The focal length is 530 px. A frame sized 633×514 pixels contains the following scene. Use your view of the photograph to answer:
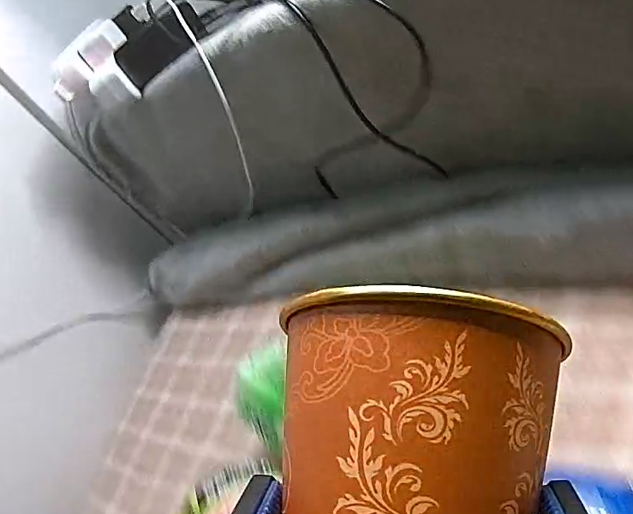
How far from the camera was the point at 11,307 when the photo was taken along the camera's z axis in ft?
1.59

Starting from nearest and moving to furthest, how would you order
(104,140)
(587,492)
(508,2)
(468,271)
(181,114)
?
(587,492), (508,2), (468,271), (181,114), (104,140)

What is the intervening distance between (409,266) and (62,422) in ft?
1.36

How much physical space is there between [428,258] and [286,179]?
141 millimetres

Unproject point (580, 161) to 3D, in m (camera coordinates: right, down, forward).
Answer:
(0.145, -0.059, 0.269)

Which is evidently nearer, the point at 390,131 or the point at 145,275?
the point at 390,131

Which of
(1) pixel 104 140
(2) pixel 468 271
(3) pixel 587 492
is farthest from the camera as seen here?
(1) pixel 104 140

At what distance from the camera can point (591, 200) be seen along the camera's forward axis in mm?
250

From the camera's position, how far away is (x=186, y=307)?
0.54 metres

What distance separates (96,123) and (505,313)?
1.574 ft

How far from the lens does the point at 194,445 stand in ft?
1.29

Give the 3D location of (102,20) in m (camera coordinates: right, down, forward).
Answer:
(-0.263, -0.290, 0.553)

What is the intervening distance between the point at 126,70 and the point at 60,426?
0.37 metres

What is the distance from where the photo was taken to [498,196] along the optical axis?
0.30 metres

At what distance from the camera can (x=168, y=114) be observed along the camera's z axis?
16.15 inches

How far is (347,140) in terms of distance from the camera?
347 millimetres

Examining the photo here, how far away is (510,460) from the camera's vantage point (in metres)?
0.09

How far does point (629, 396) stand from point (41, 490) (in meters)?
0.56

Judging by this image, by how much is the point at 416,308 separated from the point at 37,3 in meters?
0.61

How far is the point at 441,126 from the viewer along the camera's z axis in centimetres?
30.1

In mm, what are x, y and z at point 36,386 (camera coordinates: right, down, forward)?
(-304, 121, 496)

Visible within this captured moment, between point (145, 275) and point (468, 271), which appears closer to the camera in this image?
point (468, 271)
